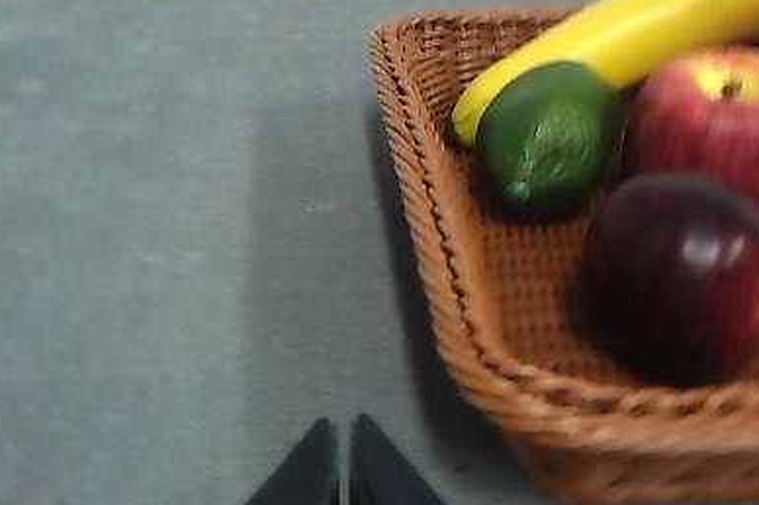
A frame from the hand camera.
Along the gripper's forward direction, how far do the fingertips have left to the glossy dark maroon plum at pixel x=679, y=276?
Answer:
5.6 inches
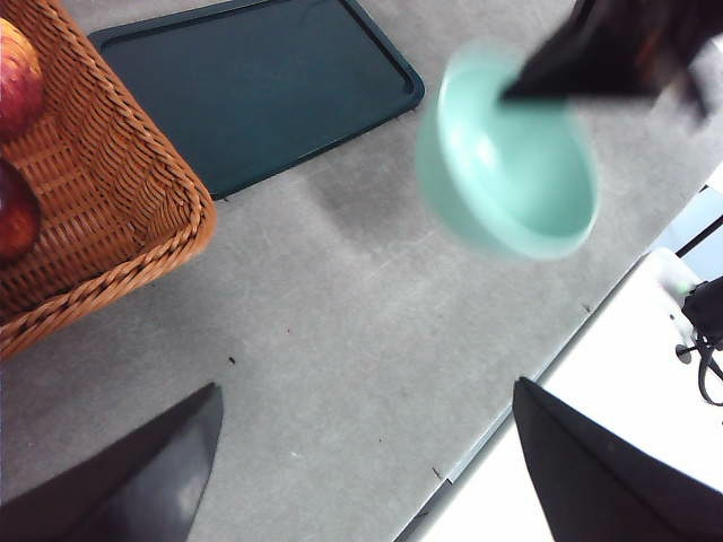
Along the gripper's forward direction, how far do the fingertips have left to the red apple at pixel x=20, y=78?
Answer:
8.1 inches
